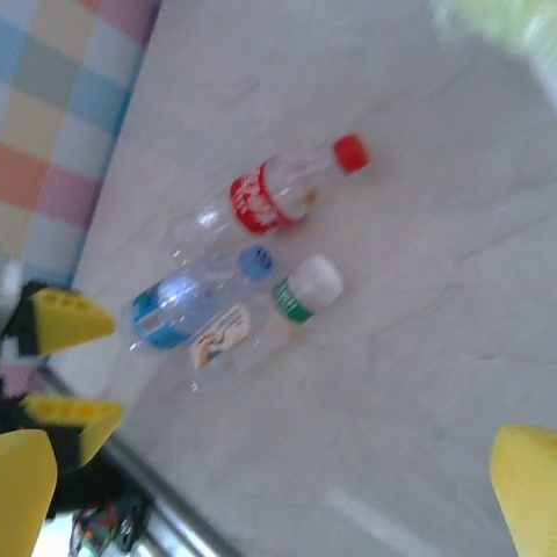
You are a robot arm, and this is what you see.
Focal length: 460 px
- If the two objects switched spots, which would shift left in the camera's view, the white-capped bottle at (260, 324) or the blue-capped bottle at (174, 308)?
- The white-capped bottle.
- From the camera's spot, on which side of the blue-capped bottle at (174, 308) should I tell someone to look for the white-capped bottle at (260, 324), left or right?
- Right.
